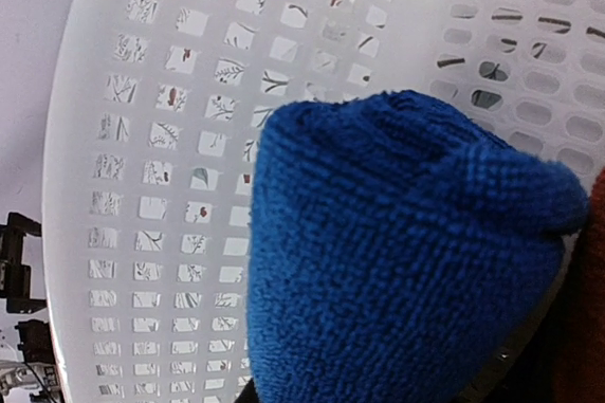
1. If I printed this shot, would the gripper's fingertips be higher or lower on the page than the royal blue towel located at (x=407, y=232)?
Lower
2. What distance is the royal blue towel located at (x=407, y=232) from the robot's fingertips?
~6.2 cm
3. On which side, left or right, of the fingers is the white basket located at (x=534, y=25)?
Right
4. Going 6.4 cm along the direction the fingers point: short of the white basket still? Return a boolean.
False
